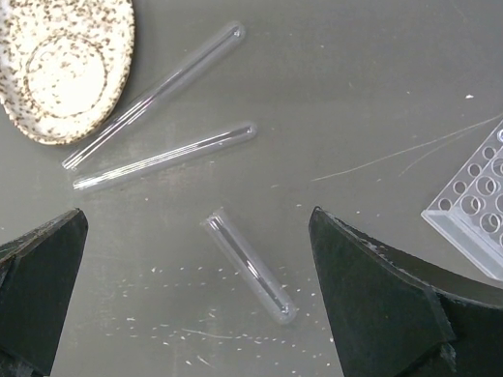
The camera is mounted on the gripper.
Someone directly in front of the camera, looking back at it, wants to face the round speckled disc. Should they turn left or right?
a. right
b. left
Answer: a
If objects were handed over in order from the top of the image to the bottom, which of the round speckled disc or the test tube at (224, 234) would be handed over first?
a. the round speckled disc
b. the test tube
Answer: a
In an unaltered print of this photo, which half, left or right, should you tell a friend to check for the round speckled disc?
a. left
b. right
Answer: a
